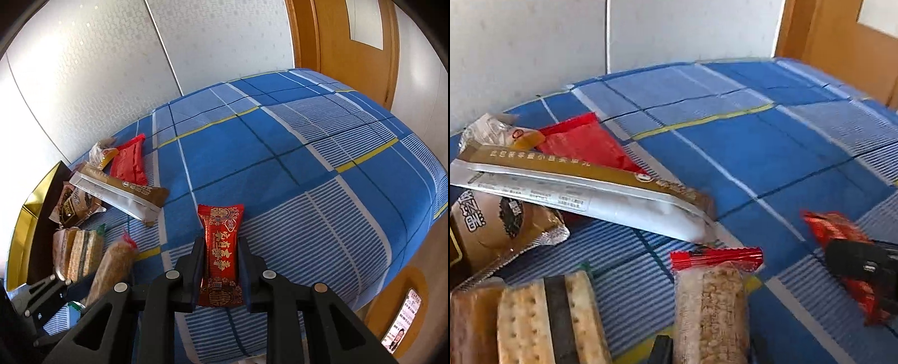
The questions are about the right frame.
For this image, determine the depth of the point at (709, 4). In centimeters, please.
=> 46.3cm
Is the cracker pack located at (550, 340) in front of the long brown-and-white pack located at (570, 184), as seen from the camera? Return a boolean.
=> true
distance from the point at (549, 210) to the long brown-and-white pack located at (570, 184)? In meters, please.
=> 0.019m
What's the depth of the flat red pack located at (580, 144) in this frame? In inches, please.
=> 8.8in
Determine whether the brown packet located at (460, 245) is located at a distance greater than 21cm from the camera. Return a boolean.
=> false
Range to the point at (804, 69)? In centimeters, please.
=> 50.7cm
